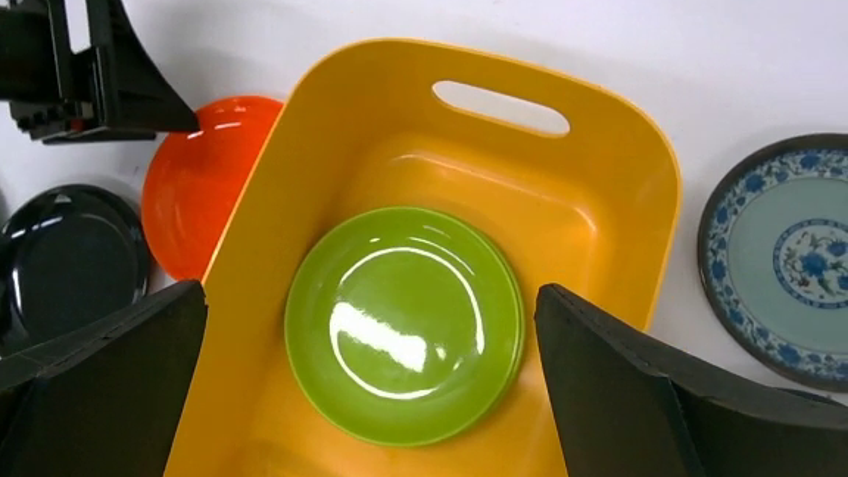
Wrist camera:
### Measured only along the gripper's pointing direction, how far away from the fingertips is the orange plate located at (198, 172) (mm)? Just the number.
233

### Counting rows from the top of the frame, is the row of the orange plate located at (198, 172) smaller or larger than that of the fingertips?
smaller

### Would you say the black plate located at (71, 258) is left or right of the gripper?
left

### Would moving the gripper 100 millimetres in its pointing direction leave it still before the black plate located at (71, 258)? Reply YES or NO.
YES

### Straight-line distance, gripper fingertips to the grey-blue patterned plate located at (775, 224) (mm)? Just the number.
315

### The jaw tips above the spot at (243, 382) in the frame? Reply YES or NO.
YES

